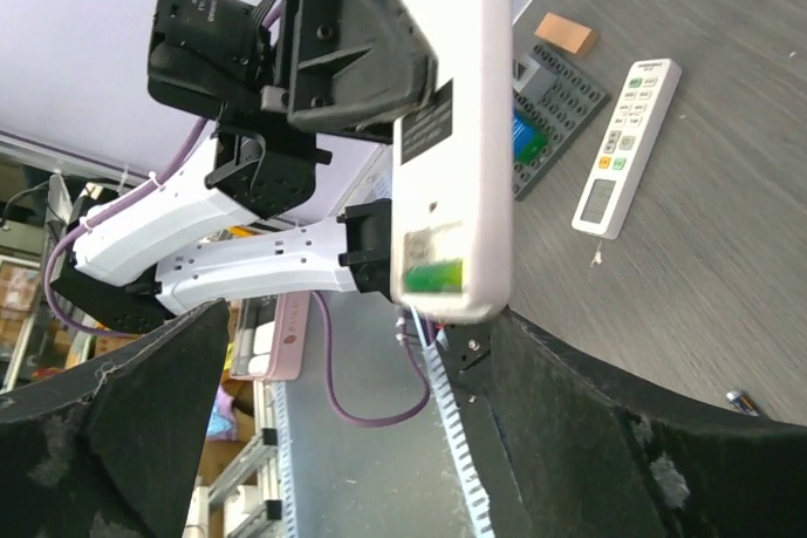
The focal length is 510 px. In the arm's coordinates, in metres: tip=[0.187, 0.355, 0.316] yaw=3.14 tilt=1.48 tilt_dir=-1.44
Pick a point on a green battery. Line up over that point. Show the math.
Green battery: pixel (428, 279)
Going straight down, the gripper lands at: (777, 434)
Error right in the image ≈ 0.012 m (as if seen from straight overhead; perspective puts the point's pixel left of the landing spot)
Error up in the image ≈ 0.012 m
Image right, in the arm's axes = (cos(yaw), sin(yaw)) = (cos(3.14), sin(3.14)) = (-1.000, 0.002)
Image up, in the arm's axes = (-sin(yaw), cos(yaw)) = (-0.002, -1.000)
Move = error right × image right + error up × image up = 0.012 × (-1.000, 0.002) + 0.012 × (-0.002, -1.000) = (-0.012, -0.012) m
Target = tip + move = (0.187, 0.355) + (-0.012, -0.012) = (0.175, 0.343) m
Length of the move = √((-0.012)² + (-0.012)²) = 0.017 m
Lined up to begin with (within 0.02 m)? 0.017 < 0.02, so yes
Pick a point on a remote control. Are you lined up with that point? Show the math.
Remote control: pixel (655, 74)
Going straight down, the gripper lands at: (777, 434)
Error right in the image ≈ 0.023 m (as if seen from straight overhead; perspective puts the point's pixel left of the landing spot)
Error up in the image ≈ 0.271 m
Image right, in the arm's axes = (cos(yaw), sin(yaw)) = (cos(3.14), sin(3.14)) = (-1.000, 0.002)
Image up, in the arm's axes = (-sin(yaw), cos(yaw)) = (-0.002, -1.000)
Move = error right × image right + error up × image up = 0.023 × (-1.000, 0.002) + 0.271 × (-0.002, -1.000) = (-0.024, -0.271) m
Target = tip + move = (0.187, 0.355) + (-0.024, -0.271) = (0.163, 0.084) m
Length of the move = √((-0.024)² + (-0.271)²) = 0.272 m
Lined up (within 0.02 m)? 0.272 ≥ 0.02, so no
